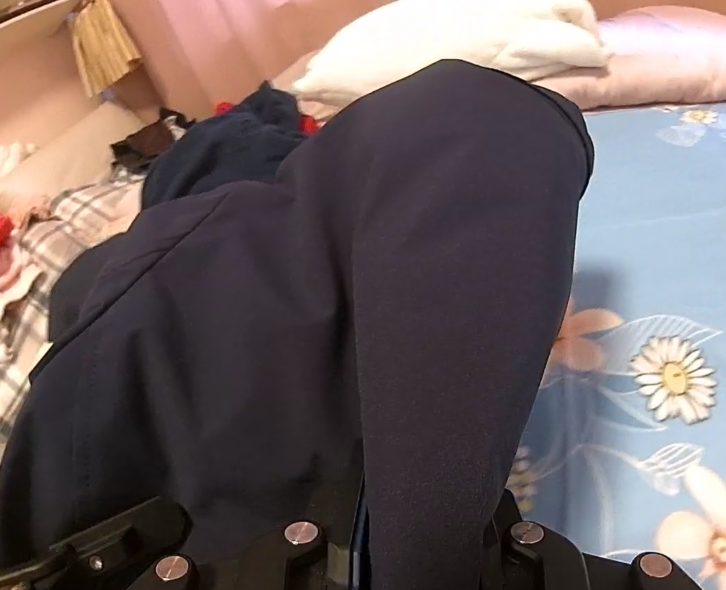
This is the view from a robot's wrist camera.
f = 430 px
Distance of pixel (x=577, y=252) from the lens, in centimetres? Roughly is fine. 34 cm.
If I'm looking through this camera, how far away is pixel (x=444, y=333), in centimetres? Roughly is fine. 10 cm.
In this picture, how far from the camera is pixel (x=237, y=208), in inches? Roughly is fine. 7 in.
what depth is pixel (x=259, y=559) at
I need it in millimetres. 66 mm.
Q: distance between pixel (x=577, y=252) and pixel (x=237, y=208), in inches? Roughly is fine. 12 in.
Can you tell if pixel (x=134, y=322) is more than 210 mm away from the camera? No.
